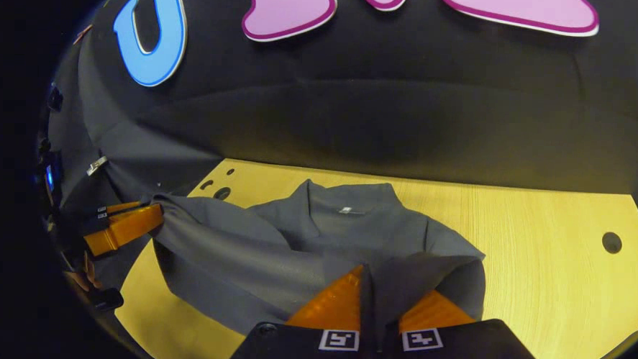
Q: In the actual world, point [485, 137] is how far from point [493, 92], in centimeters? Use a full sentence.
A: The Euclidean distance from point [485, 137] to point [493, 92] measures 8.2 centimeters.
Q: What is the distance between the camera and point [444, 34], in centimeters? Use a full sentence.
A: Point [444, 34] lies at roughly 14.2 centimeters from the camera.
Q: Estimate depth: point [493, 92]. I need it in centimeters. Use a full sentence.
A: The distance between the lens and point [493, 92] is 16.9 centimeters.
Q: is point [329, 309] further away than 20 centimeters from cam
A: No
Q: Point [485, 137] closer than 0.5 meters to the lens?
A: Yes
